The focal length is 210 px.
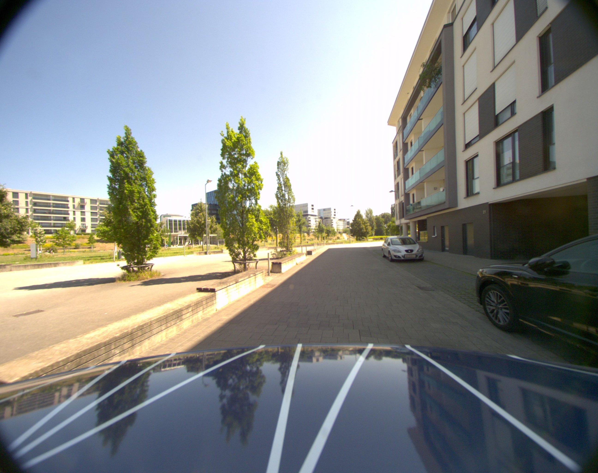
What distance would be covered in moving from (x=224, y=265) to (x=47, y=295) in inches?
291

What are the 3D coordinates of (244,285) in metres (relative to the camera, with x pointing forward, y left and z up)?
(6.15, 1.63, -1.36)

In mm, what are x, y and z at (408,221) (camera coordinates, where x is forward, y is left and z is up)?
(24978, -12841, 2051)

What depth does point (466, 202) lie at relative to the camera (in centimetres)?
1285

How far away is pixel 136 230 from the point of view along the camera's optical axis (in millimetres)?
9729

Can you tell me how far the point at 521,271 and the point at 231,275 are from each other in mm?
9431

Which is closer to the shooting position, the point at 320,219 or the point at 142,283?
the point at 142,283

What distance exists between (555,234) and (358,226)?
42.1 meters

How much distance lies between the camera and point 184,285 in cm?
840

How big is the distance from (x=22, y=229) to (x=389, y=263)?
998 inches

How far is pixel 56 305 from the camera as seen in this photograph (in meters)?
6.57

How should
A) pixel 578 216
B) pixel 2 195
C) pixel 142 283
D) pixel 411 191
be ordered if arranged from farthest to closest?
pixel 411 191 → pixel 2 195 → pixel 578 216 → pixel 142 283

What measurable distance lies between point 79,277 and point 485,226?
856 inches

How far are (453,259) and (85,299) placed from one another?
16900 mm

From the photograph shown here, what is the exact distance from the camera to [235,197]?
8860mm

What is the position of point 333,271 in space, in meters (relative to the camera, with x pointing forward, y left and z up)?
(9.90, -1.57, -1.56)

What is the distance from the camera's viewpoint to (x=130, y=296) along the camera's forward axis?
7.08m

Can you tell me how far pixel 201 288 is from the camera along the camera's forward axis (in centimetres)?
765

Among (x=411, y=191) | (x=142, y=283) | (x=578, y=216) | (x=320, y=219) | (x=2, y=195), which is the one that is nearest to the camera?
(x=142, y=283)

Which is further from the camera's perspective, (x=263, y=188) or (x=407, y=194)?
(x=407, y=194)

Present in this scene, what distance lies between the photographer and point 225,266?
1336cm

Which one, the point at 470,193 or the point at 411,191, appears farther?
the point at 411,191

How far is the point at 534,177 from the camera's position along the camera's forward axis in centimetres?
816
